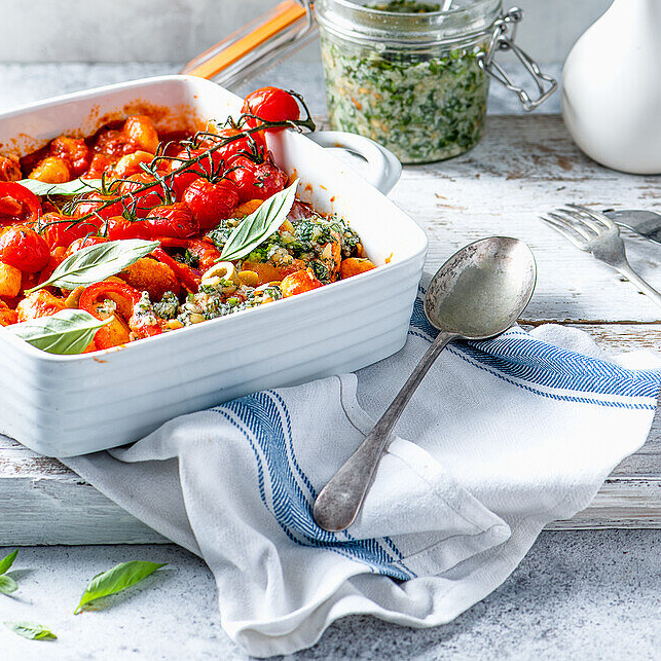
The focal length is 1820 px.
A ruler laid along the green herb sprig at pixel (117, 581) would read about 43 mm.
In the real scene, the green herb sprig at pixel (117, 581) and the metal clasp on jar at pixel (524, 59) are separated by 429 mm, point to point.
Comparing the glass jar with pesto at pixel (413, 48) and the green herb sprig at pixel (117, 581), the smaller distance from the camera belongs to the green herb sprig.
Checking the spoon handle at pixel (369, 453) against the metal clasp on jar at pixel (524, 59), the farther from the camera turns out to be the metal clasp on jar.
